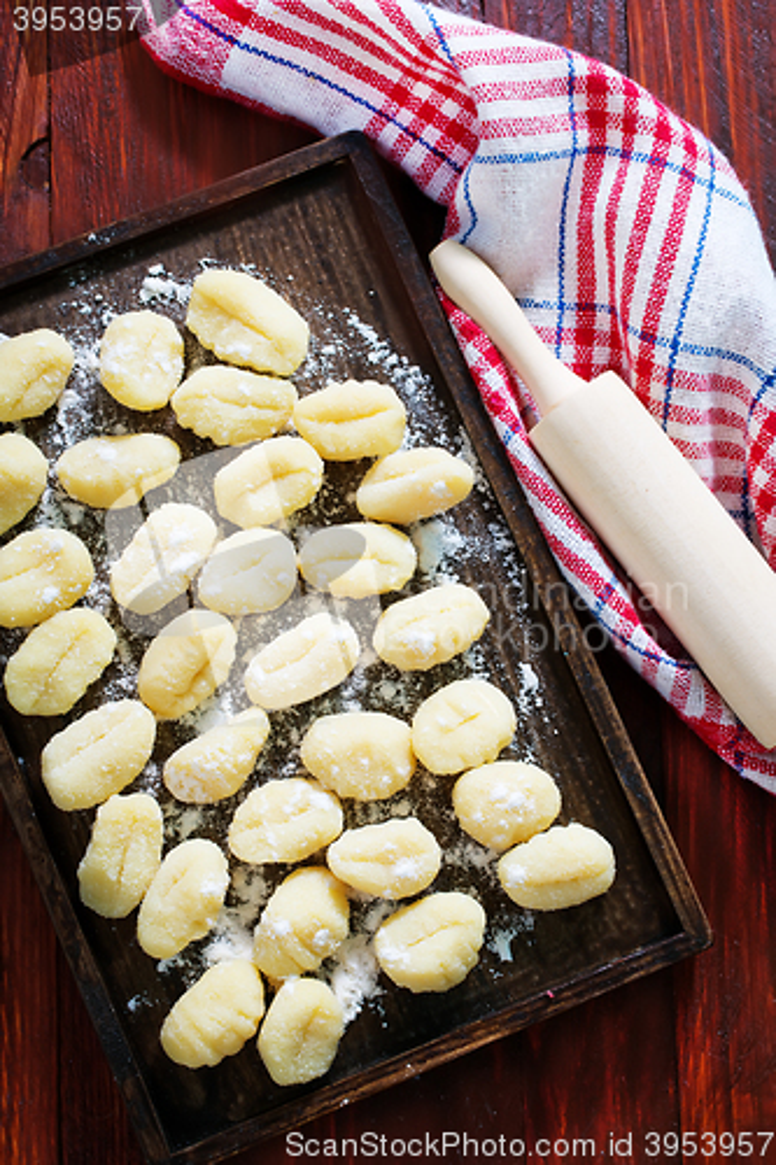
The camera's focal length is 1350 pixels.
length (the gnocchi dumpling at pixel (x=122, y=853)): 0.04m.
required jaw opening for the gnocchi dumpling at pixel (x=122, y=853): 0.02m.
